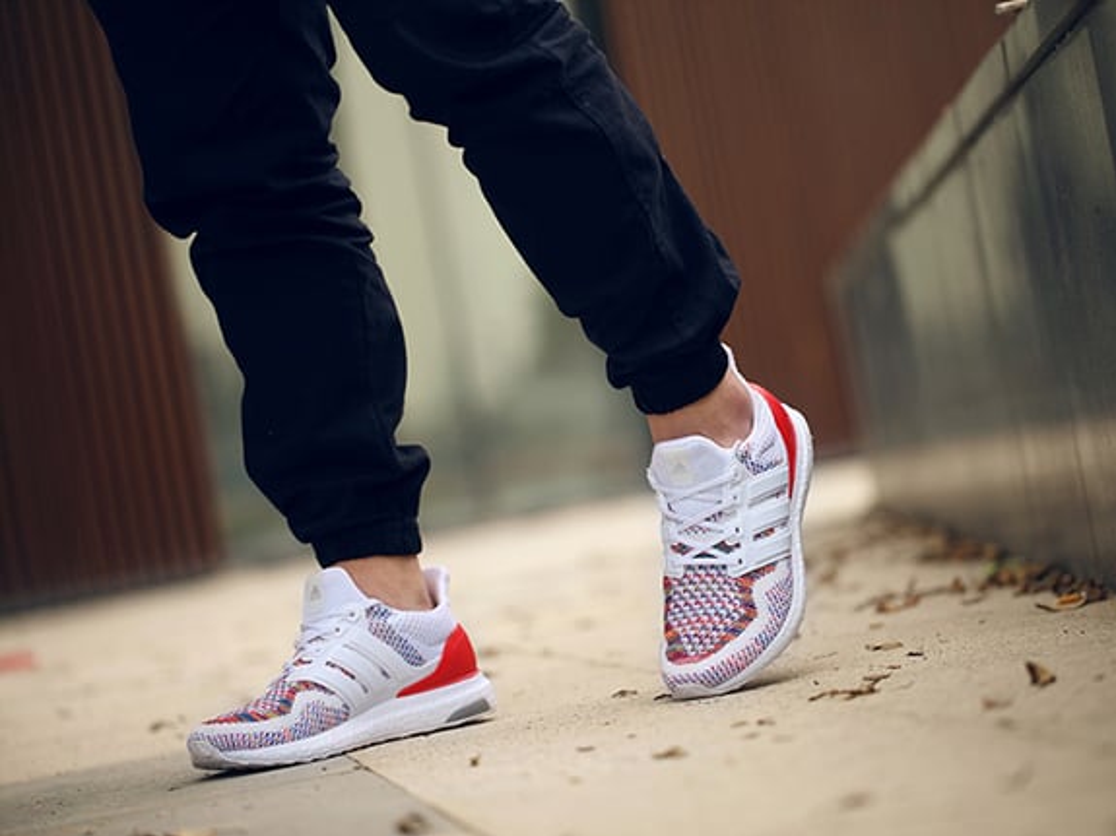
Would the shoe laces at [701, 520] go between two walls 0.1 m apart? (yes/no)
Yes
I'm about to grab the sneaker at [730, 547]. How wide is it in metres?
Around 0.12 m
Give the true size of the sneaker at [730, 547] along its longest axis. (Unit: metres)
Around 0.28 m
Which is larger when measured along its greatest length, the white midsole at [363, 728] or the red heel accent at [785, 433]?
The white midsole
